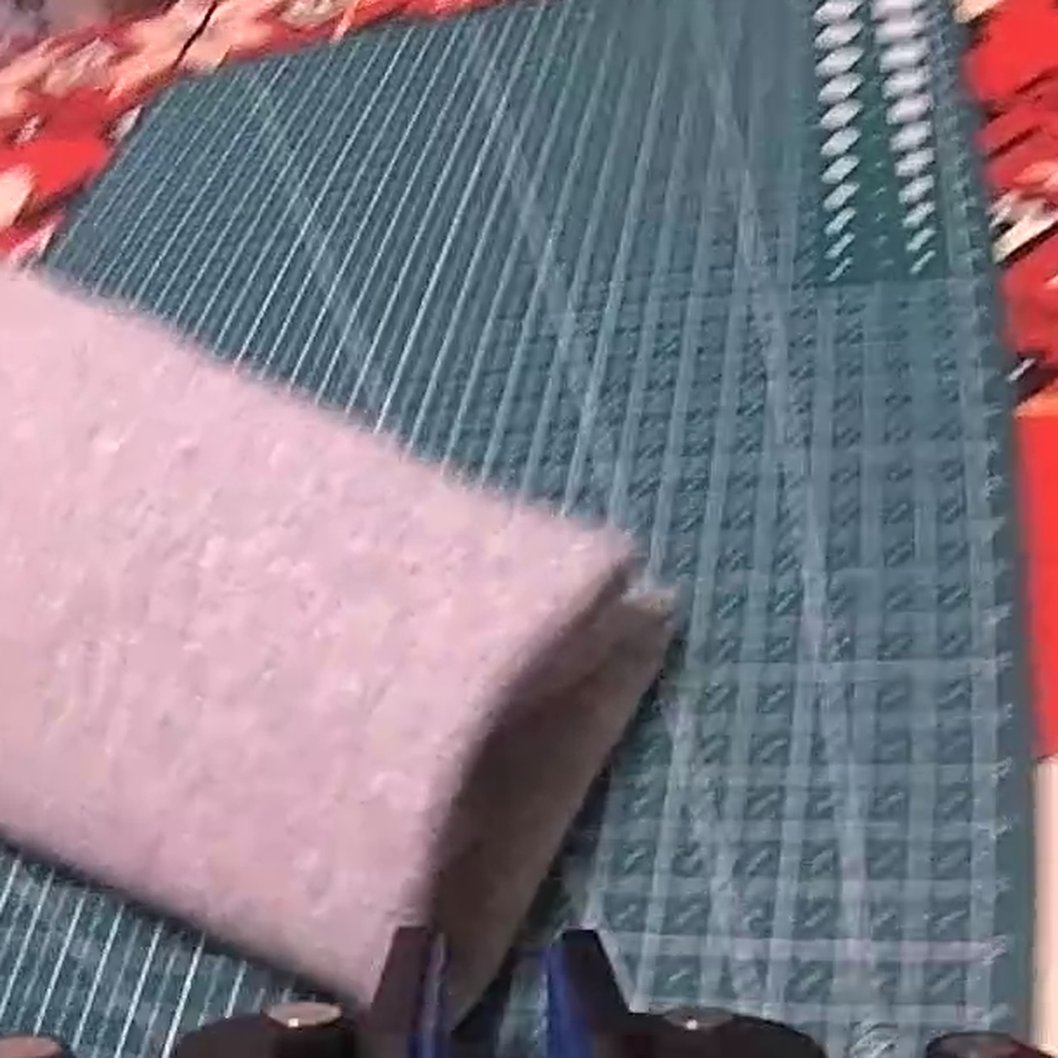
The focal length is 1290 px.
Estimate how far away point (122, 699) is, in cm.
21.6
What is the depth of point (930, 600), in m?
0.21
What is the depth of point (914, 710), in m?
0.20
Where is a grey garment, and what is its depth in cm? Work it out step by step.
Pixel: (108, 604)
Endpoints: (93, 876), (300, 397)
Size in the image = √((300 − 93)² + (876 − 397)²) = 522 px
Physical size ≈ 9.2 cm
Distance = focal length × physical size ÷ size in the image = 1290 × 9.2 ÷ 522 = 22.7 cm
